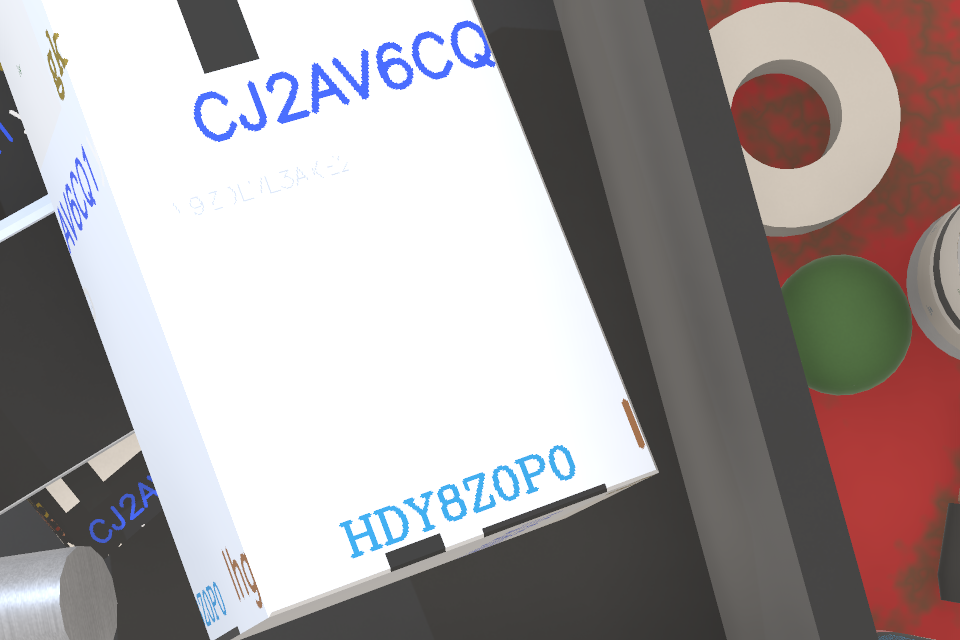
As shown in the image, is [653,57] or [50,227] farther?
[50,227]

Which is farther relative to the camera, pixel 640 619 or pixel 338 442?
pixel 640 619

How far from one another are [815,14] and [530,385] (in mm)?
193

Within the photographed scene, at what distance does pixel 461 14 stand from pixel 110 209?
0.094 m

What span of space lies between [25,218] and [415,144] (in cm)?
10.6

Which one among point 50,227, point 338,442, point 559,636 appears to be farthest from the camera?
point 559,636

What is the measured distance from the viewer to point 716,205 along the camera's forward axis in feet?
1.556

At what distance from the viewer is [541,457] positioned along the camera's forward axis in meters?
0.490

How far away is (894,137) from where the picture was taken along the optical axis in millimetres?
630

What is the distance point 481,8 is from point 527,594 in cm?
17.2

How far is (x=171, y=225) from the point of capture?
47.9 cm

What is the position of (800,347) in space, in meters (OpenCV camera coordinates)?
(0.089, 0.008, 0.610)

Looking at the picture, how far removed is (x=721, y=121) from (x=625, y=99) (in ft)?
0.246

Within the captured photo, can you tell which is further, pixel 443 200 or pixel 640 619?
pixel 640 619

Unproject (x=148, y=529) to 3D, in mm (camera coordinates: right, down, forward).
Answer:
(-95, 60, 631)

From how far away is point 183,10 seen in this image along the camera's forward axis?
1.612ft

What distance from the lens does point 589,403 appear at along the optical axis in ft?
1.630

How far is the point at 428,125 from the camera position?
50.2 centimetres

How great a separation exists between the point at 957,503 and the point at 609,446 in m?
0.182

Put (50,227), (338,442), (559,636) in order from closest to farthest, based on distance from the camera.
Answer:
(338,442)
(50,227)
(559,636)

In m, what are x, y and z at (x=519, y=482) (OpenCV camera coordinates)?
(0.009, 0.036, 0.487)

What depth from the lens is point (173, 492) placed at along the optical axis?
513mm

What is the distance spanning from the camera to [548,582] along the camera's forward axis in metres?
0.631
